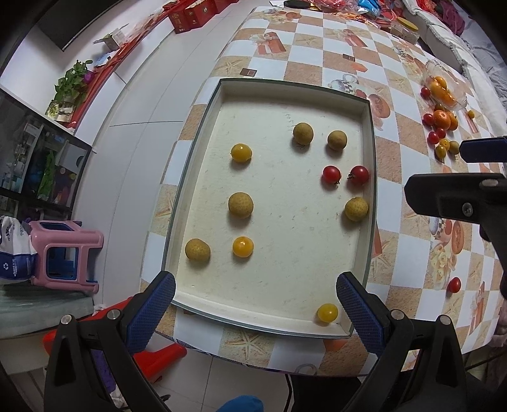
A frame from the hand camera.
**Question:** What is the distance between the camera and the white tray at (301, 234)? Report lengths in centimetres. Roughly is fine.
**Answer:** ~21 centimetres

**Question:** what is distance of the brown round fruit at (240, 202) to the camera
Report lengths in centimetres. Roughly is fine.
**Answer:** ~20 centimetres

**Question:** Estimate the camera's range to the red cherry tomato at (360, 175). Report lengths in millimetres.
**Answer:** ~194 millimetres

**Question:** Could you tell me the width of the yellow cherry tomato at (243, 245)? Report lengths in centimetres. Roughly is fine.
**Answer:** ~2 centimetres

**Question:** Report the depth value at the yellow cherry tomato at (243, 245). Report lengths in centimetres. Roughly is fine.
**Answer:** ~20 centimetres

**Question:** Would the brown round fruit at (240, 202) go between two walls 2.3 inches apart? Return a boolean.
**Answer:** true

